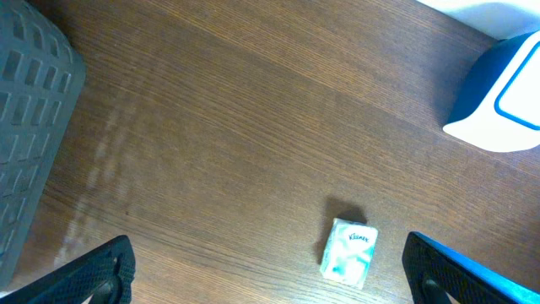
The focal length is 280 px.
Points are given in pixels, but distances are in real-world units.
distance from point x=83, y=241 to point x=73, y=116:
15 cm
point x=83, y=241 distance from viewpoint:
34 cm
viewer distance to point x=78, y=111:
33 cm
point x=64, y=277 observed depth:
7 cm
